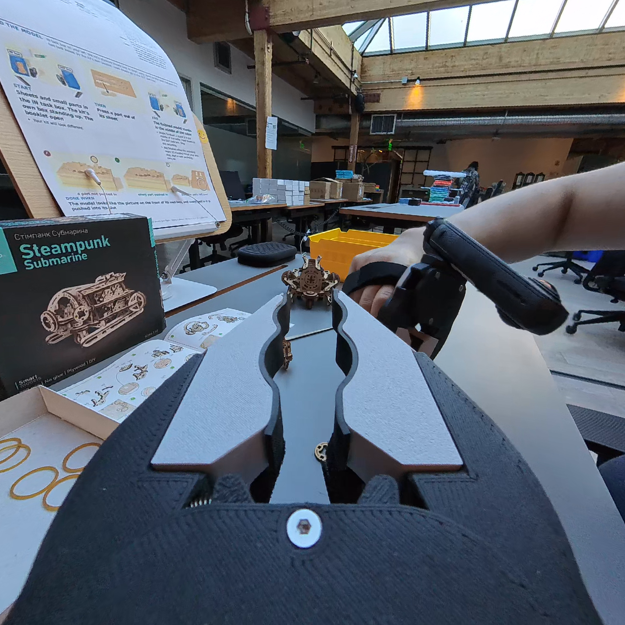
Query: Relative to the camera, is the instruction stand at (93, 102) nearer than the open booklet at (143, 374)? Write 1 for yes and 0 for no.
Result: 0
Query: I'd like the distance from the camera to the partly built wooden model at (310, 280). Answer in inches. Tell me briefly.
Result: The distance between the lens and the partly built wooden model at (310, 280) is 22.5 inches.
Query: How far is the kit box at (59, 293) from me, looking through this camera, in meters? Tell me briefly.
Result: The kit box at (59, 293) appears at a camera distance of 0.316 meters.
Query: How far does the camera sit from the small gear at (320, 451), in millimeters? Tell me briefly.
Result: The range from the camera to the small gear at (320, 451) is 265 millimeters.
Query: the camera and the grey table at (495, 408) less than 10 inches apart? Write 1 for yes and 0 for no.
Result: 0
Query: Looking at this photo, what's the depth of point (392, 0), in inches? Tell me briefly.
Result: The estimated depth of point (392, 0) from the camera is 139.0 inches.
